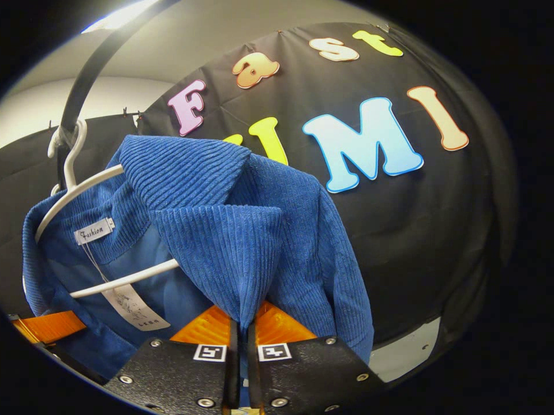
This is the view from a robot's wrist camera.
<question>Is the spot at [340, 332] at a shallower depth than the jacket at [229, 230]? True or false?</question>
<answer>False.</answer>
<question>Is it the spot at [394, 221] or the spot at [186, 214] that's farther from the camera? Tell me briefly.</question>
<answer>The spot at [394, 221] lies farther out.</answer>
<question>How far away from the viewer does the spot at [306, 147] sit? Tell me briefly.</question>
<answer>635 mm or so.</answer>
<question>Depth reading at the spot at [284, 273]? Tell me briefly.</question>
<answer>129 mm from the camera.</answer>
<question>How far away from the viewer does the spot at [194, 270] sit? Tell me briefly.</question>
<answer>The camera is 91 mm from the spot at [194, 270].</answer>
